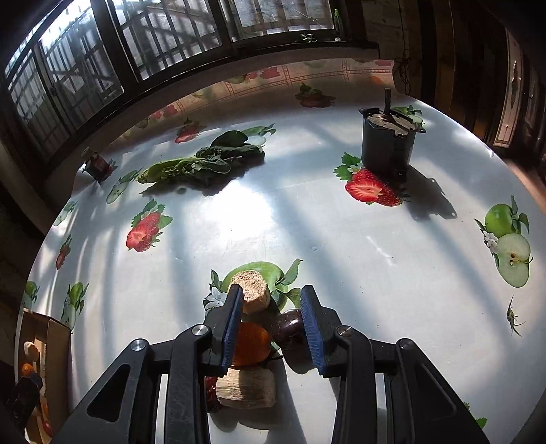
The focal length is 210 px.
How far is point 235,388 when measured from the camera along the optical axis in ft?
0.301

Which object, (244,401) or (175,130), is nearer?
(244,401)

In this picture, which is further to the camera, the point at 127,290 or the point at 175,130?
the point at 175,130

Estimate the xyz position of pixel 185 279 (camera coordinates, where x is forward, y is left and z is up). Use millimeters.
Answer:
(170, 74, -38)

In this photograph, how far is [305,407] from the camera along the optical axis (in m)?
0.096

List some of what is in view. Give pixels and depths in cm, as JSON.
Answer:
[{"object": "round orange mandarin", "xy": [251, 343], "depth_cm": 10.6}, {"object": "upright beige cork-like cylinder", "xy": [253, 290], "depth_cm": 13.1}, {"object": "dark purple plum", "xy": [288, 329], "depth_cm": 11.4}, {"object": "dark red date", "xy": [211, 393], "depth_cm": 9.6}, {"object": "glossy fruit-print tablecloth", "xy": [307, 219], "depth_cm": 18.2}]

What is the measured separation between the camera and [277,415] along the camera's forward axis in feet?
0.314

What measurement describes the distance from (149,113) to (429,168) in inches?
48.26

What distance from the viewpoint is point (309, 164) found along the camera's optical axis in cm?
22.8

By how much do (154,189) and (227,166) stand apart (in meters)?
0.131

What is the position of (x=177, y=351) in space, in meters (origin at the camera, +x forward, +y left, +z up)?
(0.064, 0.034, -0.043)

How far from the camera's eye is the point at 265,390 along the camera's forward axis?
0.299 ft

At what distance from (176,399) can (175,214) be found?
0.701ft

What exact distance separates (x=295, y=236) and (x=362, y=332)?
9.4 cm

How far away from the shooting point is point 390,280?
0.132 meters

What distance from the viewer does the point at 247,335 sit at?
10.8 cm

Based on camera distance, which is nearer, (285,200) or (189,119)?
(285,200)

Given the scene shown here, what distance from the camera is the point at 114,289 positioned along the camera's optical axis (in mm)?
180
